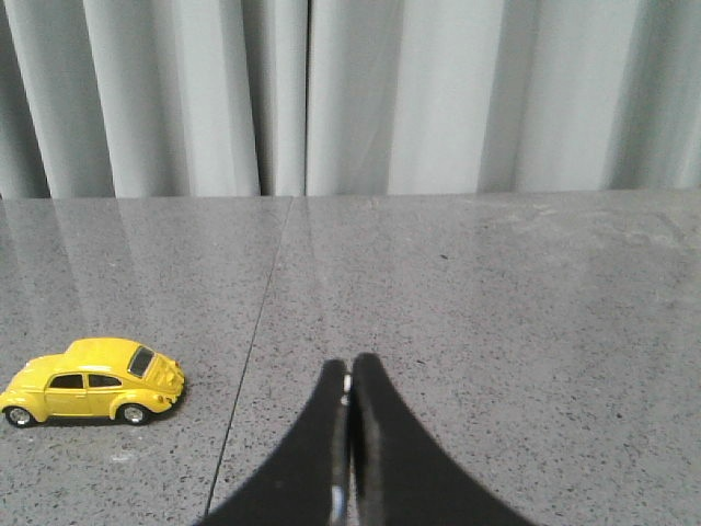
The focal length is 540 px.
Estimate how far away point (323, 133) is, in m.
0.67
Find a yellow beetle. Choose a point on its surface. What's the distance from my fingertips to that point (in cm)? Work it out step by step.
Where the fingertips would meet: pixel (360, 398), depth ≈ 11.7 cm
Yellow beetle: pixel (105, 377), depth ≈ 32.4 cm
Forward = object depth − fingertip depth = 32.4 − 11.7 = 20.7 cm
Right of the fingertips ≈ -14.7 cm
Down from the fingertips ≈ 4.4 cm
Distance = √(forward² + right² + down²) = √(20.7² + (-14.7)² + 4.4²) = 25.8 cm
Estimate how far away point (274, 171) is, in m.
0.71
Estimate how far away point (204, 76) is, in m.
0.65
